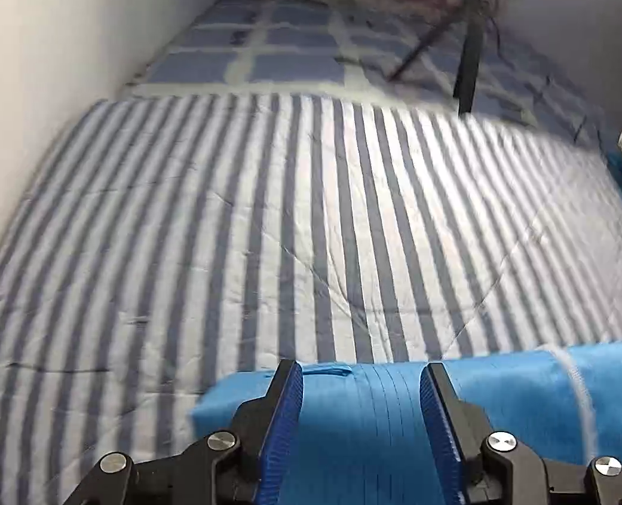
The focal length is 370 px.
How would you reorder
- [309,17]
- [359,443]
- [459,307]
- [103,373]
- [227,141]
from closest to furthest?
[359,443] < [103,373] < [459,307] < [227,141] < [309,17]

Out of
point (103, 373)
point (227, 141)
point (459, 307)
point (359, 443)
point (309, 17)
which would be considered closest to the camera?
point (359, 443)

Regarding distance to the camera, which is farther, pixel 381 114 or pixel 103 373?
pixel 381 114

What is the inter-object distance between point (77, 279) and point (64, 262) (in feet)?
0.074

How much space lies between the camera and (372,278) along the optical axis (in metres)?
0.240

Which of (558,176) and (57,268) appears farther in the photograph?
(558,176)

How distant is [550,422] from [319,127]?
313 mm

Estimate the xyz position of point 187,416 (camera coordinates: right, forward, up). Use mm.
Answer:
(-66, 171, -83)

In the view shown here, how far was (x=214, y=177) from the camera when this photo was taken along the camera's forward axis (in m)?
0.286

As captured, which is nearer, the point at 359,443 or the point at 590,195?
the point at 359,443

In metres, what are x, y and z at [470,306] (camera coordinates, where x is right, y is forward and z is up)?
(0.109, 0.234, -0.036)

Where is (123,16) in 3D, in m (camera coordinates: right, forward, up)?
(-0.256, 0.368, 0.314)

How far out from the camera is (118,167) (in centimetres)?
28.5

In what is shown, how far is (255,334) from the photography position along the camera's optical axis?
0.206 metres

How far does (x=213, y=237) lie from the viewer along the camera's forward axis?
247 mm

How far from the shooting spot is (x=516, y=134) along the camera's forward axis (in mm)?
412

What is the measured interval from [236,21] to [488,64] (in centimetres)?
52.2

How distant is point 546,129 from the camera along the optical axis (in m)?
0.474

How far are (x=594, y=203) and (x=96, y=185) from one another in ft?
1.732

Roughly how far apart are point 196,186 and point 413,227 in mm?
170

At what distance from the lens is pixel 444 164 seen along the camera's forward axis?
0.338 meters

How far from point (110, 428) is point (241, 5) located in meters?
0.847

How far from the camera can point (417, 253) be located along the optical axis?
0.259 metres
